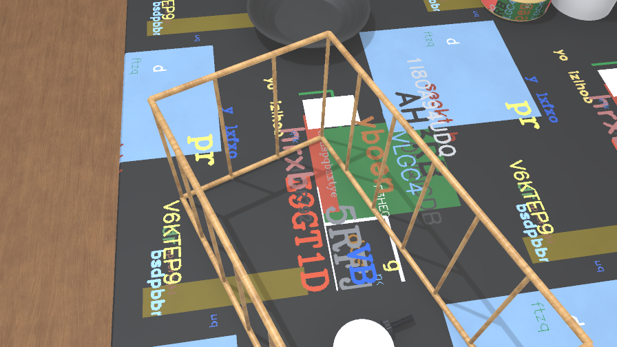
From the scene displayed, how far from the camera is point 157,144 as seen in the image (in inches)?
21.39

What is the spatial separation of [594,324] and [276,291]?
265mm

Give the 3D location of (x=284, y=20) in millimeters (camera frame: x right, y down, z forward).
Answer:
(-28, -182, 645)

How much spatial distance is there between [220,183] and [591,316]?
1.126 feet

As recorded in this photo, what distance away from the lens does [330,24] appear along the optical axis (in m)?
0.643

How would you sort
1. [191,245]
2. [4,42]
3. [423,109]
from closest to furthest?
1. [191,245]
2. [423,109]
3. [4,42]

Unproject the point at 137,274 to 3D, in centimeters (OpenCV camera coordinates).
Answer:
(-14.7, 8.6, 46.6)

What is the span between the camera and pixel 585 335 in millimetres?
301

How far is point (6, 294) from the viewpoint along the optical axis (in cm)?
132.3

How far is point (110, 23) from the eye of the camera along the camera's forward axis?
187.2 centimetres

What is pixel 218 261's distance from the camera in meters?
0.424

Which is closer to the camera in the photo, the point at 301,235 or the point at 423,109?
the point at 301,235

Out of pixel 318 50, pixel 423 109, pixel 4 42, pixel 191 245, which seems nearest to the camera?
pixel 191 245

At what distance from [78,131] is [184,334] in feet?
4.358

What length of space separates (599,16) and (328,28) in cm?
33.1

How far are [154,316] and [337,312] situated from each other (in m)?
0.150

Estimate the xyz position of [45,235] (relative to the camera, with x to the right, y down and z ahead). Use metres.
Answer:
(-0.683, 0.160, 1.414)

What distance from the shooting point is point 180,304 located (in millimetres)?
452

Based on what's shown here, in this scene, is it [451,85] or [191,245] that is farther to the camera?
[451,85]

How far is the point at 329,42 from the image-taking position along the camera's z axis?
443mm

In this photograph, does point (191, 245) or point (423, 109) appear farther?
point (423, 109)

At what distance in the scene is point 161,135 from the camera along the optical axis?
0.426 meters

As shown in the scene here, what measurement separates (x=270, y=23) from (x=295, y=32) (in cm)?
3.1
